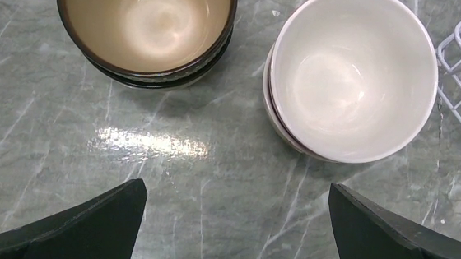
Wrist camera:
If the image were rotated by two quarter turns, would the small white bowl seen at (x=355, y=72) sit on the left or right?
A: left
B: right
A
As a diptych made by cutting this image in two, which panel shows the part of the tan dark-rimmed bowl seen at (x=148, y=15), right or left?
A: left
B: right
A
